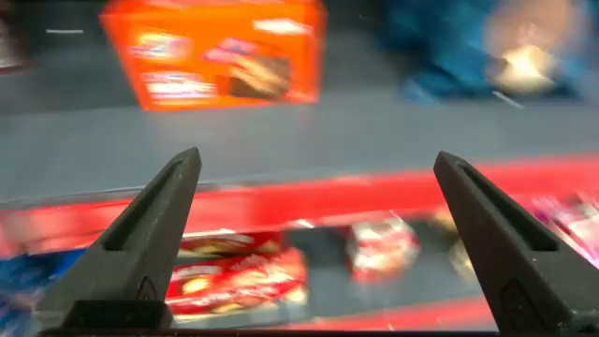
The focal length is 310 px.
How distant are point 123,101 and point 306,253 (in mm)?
422

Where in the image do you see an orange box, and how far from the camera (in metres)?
(220, 51), 0.290 metres

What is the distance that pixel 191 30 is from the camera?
27.1cm

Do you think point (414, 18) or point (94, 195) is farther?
point (414, 18)

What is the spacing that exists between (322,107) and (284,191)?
120 millimetres

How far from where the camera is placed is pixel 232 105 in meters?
0.335

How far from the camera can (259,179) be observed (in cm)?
26.5

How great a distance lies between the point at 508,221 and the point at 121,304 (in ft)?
0.332

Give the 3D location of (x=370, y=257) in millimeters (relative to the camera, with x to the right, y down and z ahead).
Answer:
(121, 160, 547)

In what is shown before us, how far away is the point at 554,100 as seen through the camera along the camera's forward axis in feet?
1.123

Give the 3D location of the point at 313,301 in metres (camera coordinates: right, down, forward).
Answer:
(0.020, 0.244, 0.560)

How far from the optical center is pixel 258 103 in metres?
0.339

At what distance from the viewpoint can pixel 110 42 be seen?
1.397 ft

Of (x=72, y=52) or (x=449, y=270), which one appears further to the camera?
(x=449, y=270)

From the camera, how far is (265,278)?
487 millimetres

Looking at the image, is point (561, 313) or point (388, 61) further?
point (388, 61)

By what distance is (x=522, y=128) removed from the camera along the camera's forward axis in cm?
31.0

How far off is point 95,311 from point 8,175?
0.977 ft
